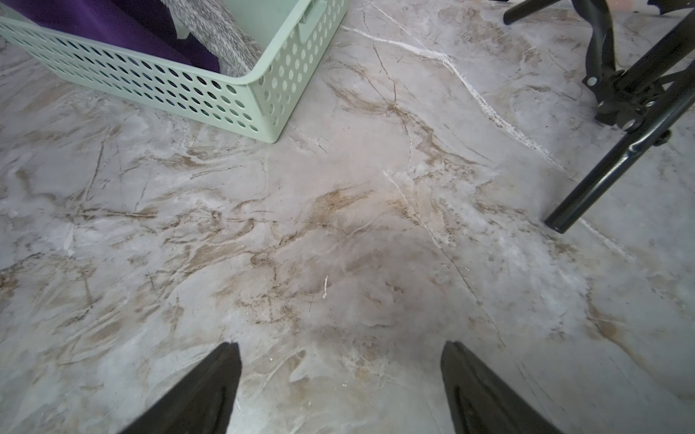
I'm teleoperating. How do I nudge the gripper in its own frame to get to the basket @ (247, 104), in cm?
It's 8.3cm to the left, 7.4cm up and 16.1cm forward in the gripper's frame.
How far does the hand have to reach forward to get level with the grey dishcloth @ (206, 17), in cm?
20.8cm along the approach axis.
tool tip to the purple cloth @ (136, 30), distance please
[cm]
31.1cm, roughly.
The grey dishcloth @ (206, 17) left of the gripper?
Yes.
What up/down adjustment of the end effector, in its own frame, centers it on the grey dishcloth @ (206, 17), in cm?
You'd move 14.0cm up.
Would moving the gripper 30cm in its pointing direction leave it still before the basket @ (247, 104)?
No.
